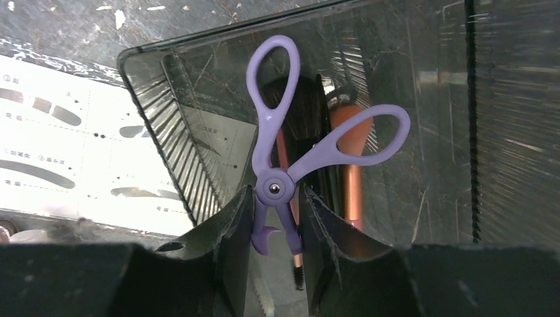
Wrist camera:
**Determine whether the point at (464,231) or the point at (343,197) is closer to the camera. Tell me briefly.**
the point at (343,197)

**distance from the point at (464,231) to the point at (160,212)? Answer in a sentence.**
That's roughly 21.5 cm.

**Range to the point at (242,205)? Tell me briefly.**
Depth: 11.2 cm.

